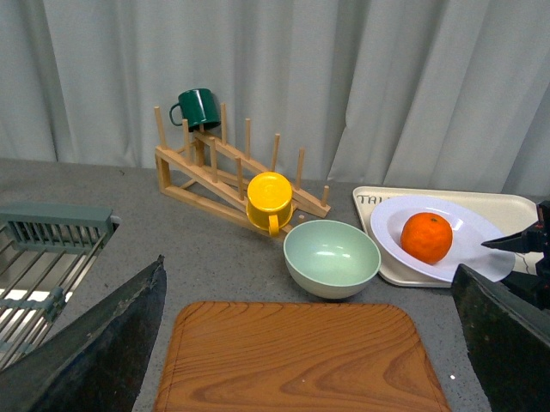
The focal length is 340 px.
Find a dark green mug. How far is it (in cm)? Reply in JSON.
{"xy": [198, 106], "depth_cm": 65.6}
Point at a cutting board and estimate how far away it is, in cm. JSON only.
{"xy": [239, 355], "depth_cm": 38.8}
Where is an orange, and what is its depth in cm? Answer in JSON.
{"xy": [426, 235], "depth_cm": 51.5}
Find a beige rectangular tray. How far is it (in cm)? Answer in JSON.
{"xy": [510, 212], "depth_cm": 71.6}
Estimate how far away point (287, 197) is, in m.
0.507
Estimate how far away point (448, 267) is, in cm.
54.7
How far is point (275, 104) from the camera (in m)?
0.683
